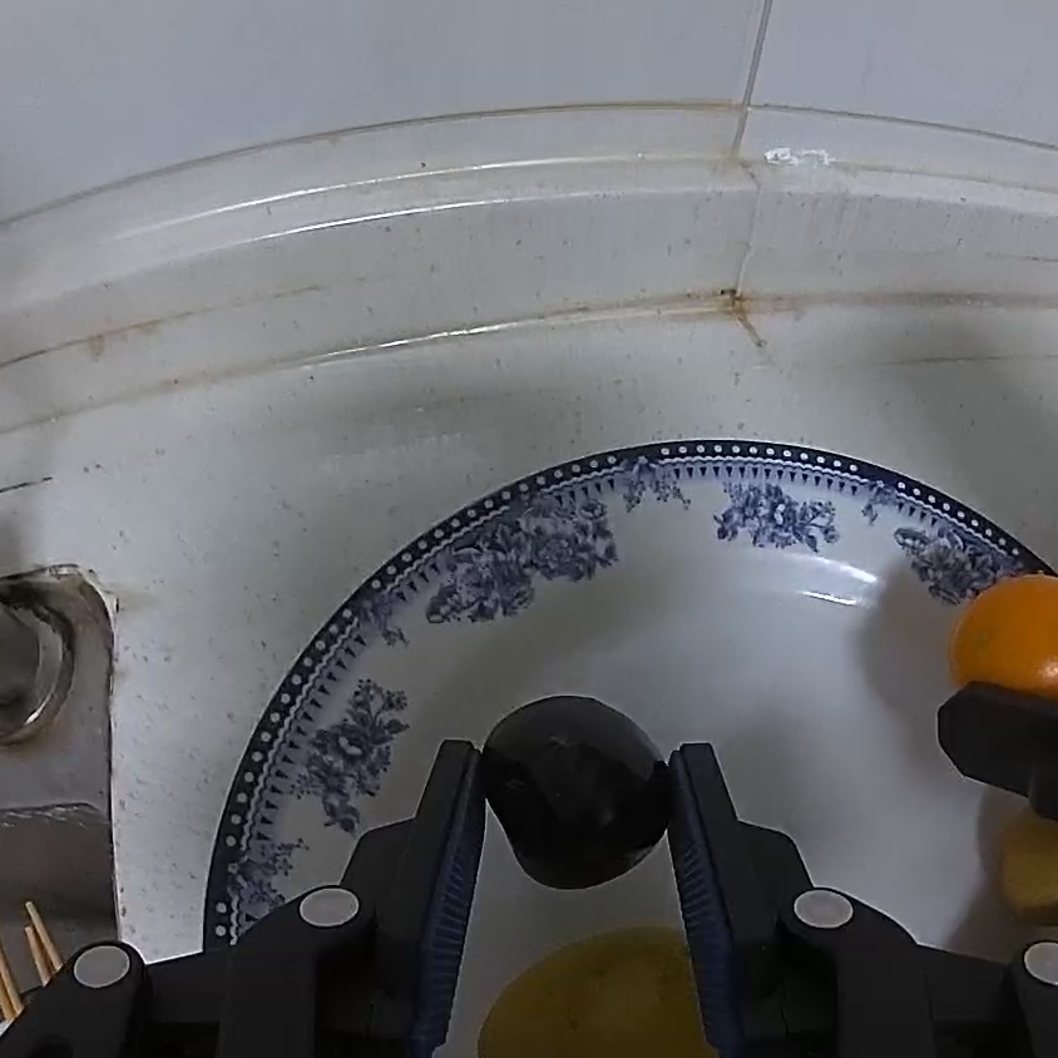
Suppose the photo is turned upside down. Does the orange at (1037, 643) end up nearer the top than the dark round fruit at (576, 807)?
No

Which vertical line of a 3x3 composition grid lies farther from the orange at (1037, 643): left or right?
Left

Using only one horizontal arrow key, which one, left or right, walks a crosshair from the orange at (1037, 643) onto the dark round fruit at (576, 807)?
Left

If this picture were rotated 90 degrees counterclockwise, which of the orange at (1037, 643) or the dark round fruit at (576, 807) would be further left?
The orange

